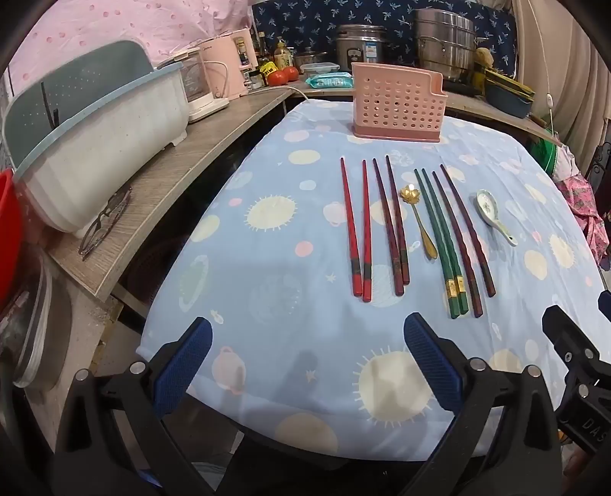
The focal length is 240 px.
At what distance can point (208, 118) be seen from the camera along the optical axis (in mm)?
517

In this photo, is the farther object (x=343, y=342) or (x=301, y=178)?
(x=301, y=178)

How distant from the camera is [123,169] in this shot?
287 millimetres

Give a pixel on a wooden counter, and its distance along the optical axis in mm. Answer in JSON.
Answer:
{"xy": [183, 153], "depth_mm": 373}

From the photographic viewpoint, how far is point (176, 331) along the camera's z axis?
0.21 m

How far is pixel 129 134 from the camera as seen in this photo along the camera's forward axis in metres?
0.27

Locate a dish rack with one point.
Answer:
(99,153)

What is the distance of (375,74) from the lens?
12.08 inches

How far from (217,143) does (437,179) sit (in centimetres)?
37.5

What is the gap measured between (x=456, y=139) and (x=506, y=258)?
33.3 centimetres

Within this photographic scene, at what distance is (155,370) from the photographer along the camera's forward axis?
0.06 m

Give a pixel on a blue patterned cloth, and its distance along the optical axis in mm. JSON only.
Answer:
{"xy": [267, 267], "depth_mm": 240}

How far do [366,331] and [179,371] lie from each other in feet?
0.51

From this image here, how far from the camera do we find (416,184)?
0.30 meters

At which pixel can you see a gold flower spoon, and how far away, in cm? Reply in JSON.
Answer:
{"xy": [418, 221], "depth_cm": 25.9}

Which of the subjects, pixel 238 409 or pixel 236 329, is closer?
pixel 238 409

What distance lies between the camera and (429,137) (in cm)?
39.1

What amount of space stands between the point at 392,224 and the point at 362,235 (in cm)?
3.9

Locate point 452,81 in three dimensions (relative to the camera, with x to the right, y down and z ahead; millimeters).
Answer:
(582, -662, 621)

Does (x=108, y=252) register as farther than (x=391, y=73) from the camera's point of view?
No

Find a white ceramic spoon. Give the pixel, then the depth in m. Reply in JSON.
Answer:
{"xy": [495, 216], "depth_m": 0.246}

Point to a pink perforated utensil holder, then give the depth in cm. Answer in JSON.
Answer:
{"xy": [397, 103], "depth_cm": 34.6}

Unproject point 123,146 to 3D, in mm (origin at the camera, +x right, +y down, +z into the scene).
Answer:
(-300, -166, 271)
